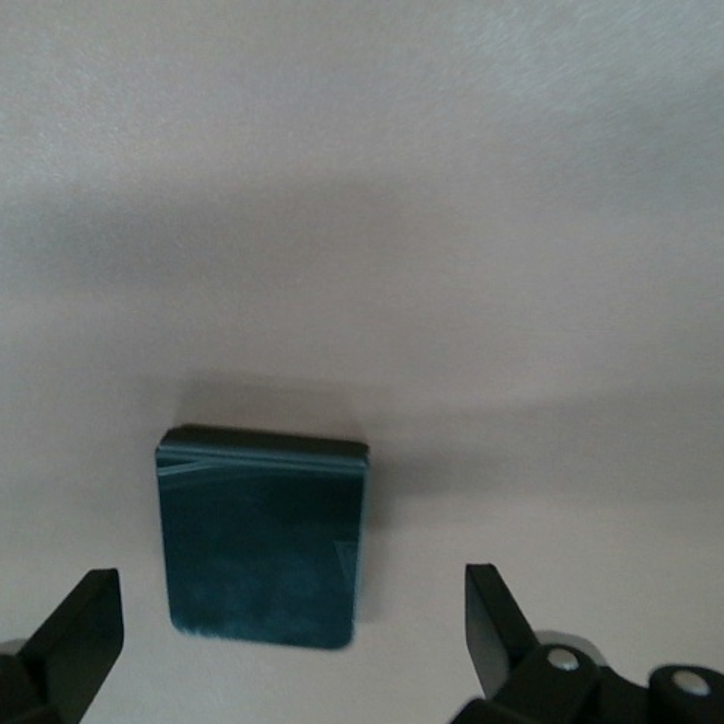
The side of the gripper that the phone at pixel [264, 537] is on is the left.
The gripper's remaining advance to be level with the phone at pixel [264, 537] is 3.6 cm.
